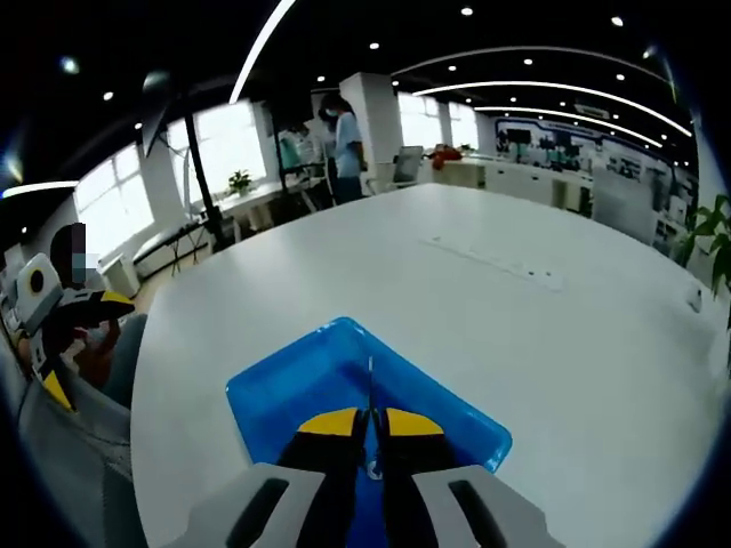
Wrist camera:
Q: What's the z-distance of the container at [299, 383] from the camera, in cm? Format: JSON
A: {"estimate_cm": 19.6}
Q: Point [515, 209] is how far from the camera, in cm? Format: JSON
A: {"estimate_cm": 60.3}
Q: How much farther away does point [223, 117] sit than point [306, 178], in cm? Format: JSON
A: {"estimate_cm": 67.6}
Q: How far off is point [565, 215] from whoever took this picture, in cm? Format: JSON
A: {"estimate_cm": 55.9}
